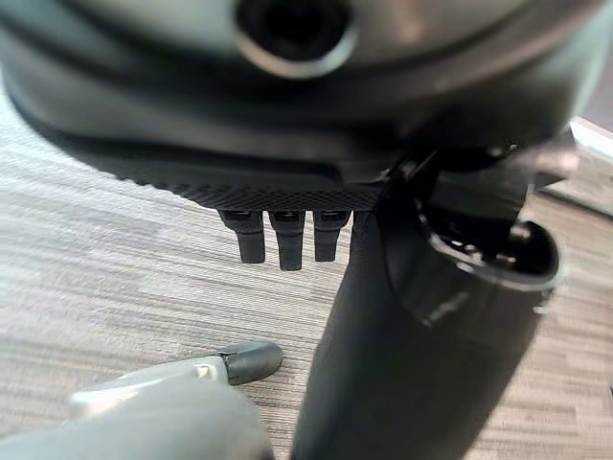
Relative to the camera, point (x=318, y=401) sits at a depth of 95 mm.
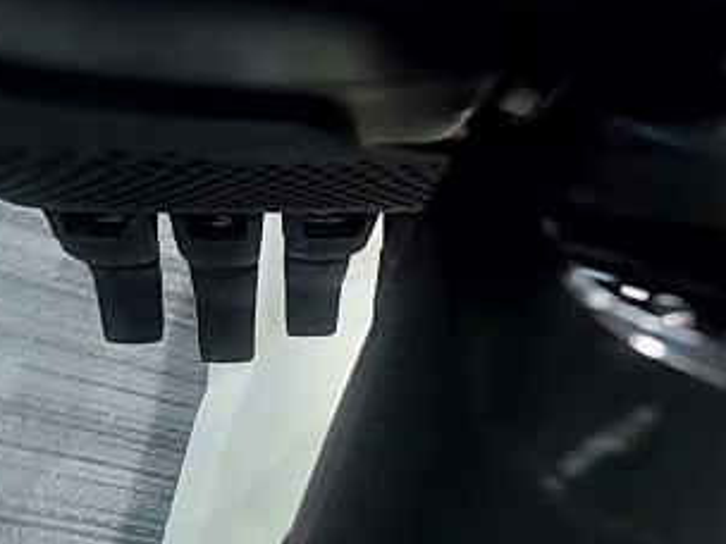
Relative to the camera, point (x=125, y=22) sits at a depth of 55 mm.
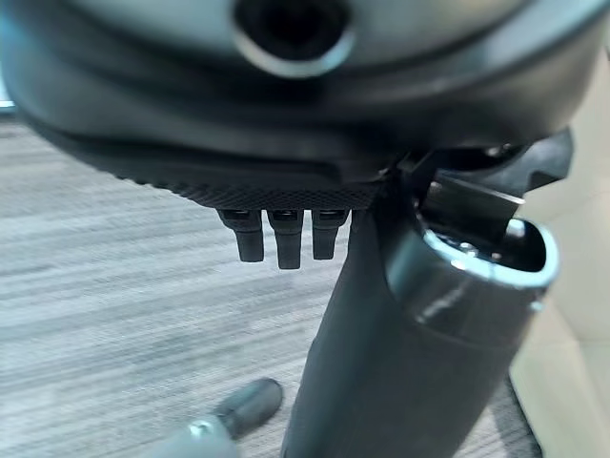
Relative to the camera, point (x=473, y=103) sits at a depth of 50 mm.
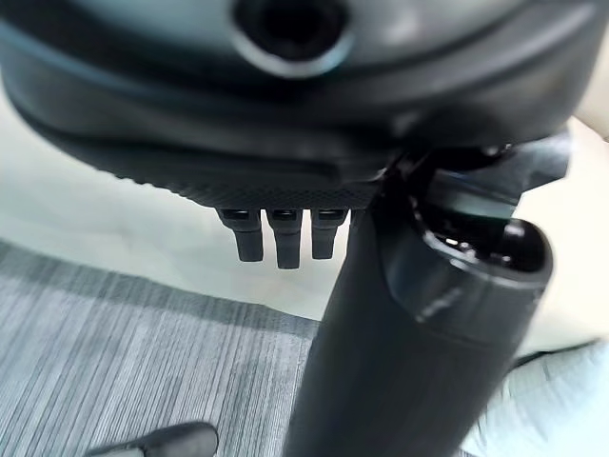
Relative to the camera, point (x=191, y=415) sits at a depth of 517 mm.
